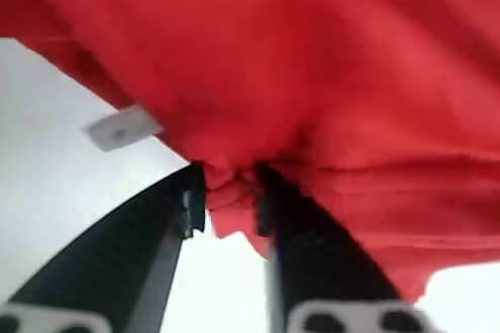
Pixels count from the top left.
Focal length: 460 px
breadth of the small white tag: 0.010 m
